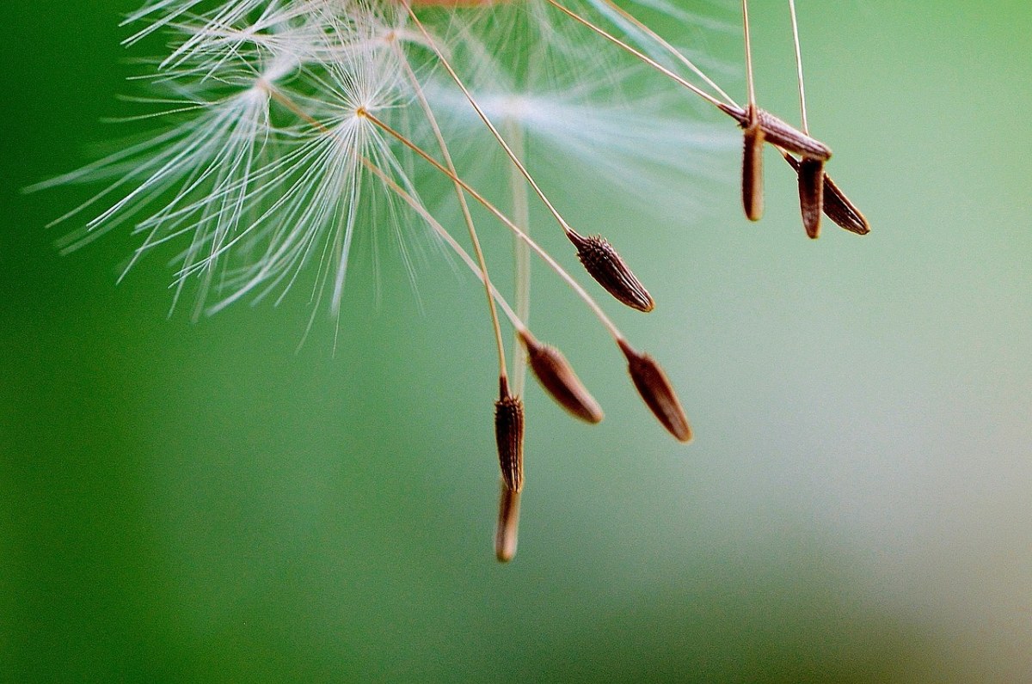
**Along its longest axis, how long is the thin beige stem @ 463,205?**
Approx. 1.2 cm.

**Give an estimate of the overall length of the curved stem @ 502,220.**
Approx. 1.0 cm.

**What's the depth to the thin beige stem @ 463,205?**
Approx. 3.9 cm.

